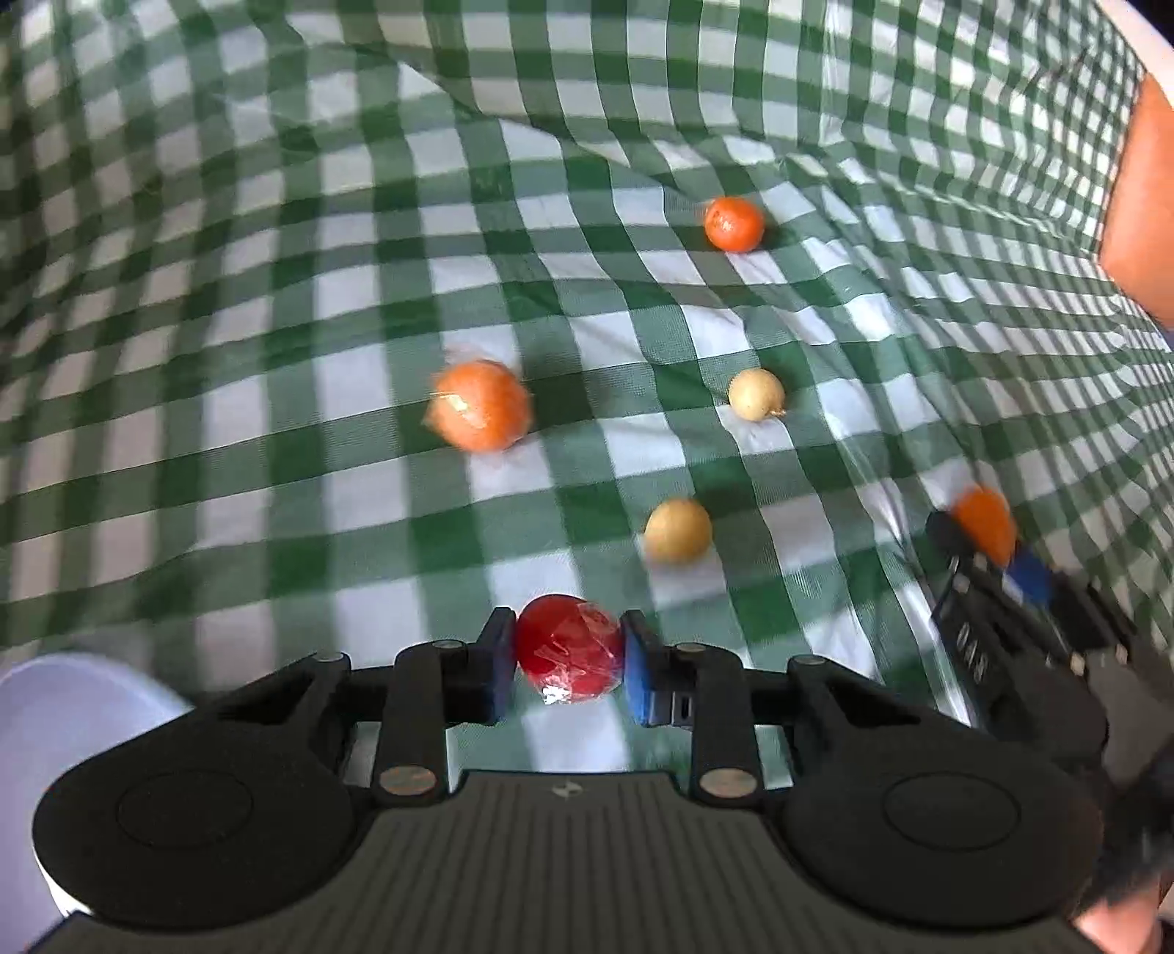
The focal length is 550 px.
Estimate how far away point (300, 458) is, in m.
0.213
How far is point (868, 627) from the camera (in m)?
0.212
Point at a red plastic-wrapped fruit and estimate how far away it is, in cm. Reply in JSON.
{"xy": [569, 643], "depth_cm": 12.9}
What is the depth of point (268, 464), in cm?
20.9
